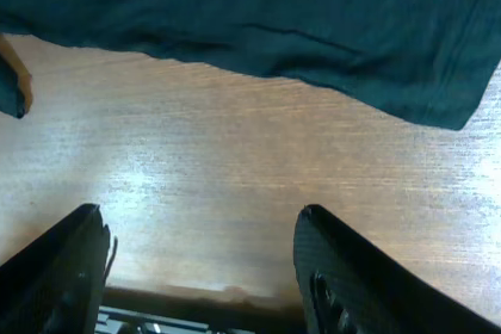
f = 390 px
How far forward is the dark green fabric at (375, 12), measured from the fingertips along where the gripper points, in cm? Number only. 14.6
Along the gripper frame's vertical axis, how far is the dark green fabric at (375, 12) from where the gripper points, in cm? up 4.8
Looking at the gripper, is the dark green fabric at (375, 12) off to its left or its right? right
